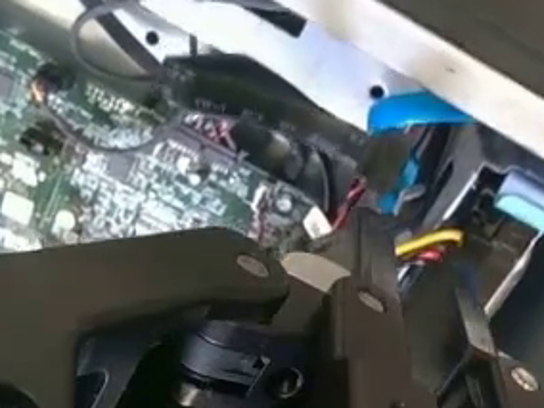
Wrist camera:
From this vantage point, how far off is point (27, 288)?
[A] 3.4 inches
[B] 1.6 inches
[A] 3.4 inches

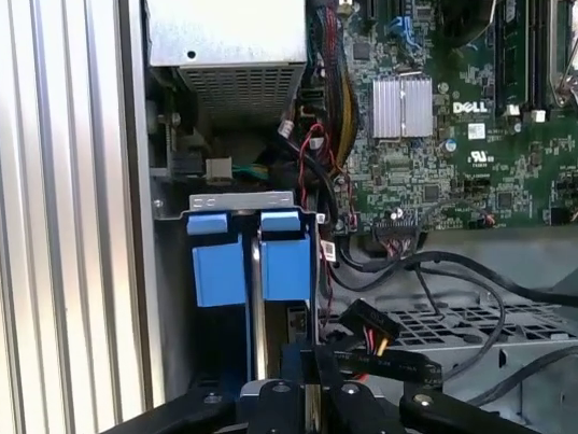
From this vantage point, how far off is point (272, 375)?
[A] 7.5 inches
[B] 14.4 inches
[A] 7.5 inches

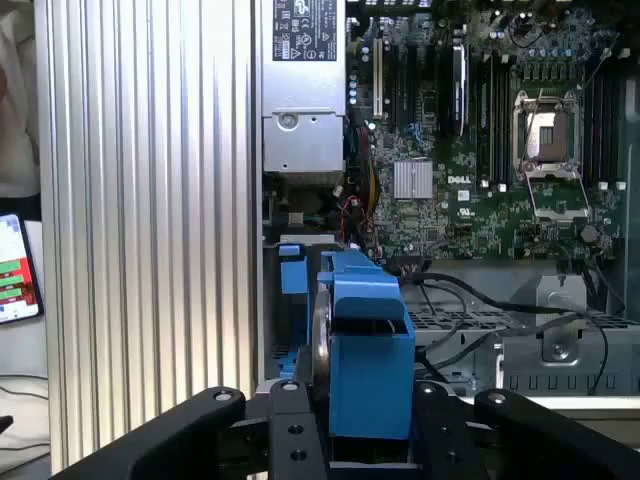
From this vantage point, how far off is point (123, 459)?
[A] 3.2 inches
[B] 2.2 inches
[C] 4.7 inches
[A] 3.2 inches

